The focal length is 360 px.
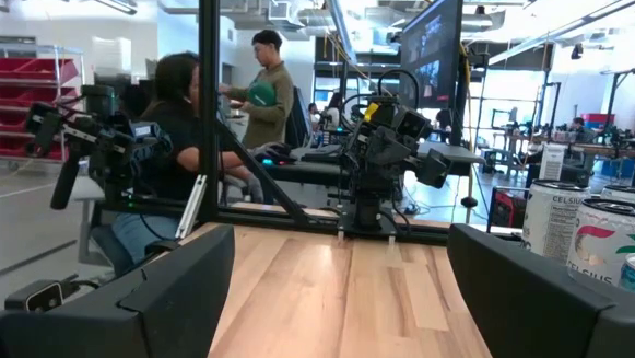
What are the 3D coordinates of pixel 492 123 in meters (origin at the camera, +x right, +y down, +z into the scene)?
(2.498, -0.798, 5.107)

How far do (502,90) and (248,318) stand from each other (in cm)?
562.6

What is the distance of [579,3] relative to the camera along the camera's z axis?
4555 millimetres

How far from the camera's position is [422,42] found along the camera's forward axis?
1.338m

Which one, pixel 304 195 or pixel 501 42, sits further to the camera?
pixel 501 42

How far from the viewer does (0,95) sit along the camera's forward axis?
4211 mm

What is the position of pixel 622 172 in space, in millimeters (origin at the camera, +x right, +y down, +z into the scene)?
(3459, -75, 4062)

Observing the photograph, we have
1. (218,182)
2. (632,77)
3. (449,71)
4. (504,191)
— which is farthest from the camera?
(632,77)

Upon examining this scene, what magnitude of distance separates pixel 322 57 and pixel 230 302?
5.111 m

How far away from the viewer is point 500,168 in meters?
4.920

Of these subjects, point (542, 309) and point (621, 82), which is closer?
point (542, 309)

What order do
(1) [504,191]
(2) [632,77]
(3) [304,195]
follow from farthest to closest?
(2) [632,77] → (1) [504,191] → (3) [304,195]

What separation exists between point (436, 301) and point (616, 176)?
190.69 inches

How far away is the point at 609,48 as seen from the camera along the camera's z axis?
4.922m

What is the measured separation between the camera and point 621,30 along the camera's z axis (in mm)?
4847

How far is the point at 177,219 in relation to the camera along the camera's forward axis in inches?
32.73

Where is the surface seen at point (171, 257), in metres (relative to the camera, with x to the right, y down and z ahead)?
(-0.033, 0.018, 0.080)

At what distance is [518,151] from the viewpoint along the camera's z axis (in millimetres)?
4798

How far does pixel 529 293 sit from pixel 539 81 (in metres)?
6.063

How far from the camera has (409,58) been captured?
148.4 centimetres

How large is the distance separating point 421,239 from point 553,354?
2.365 ft

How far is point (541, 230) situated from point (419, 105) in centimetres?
100.5
